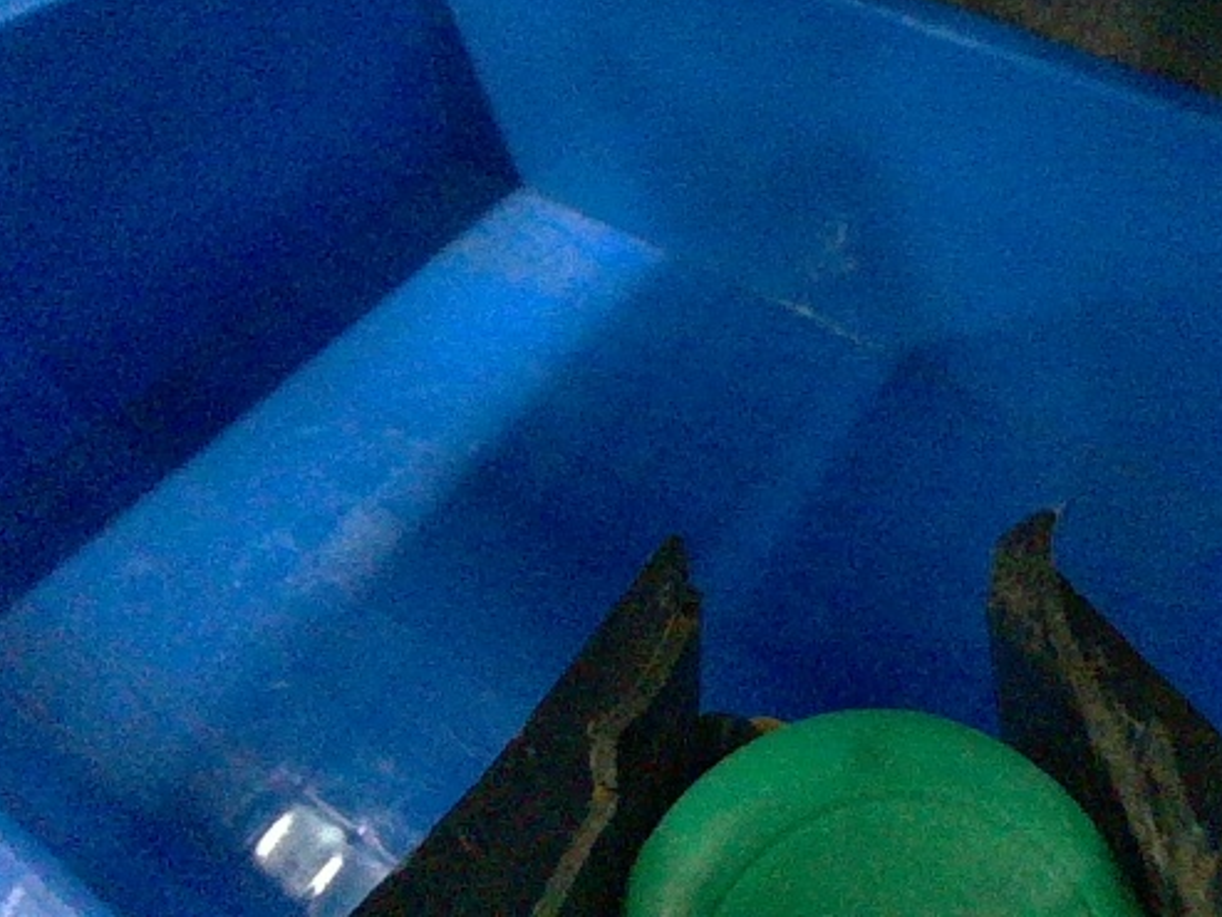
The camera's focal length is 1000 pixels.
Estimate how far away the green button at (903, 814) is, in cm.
7.7
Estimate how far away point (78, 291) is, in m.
0.382
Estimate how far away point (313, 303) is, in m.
0.463
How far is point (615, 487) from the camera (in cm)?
40.7
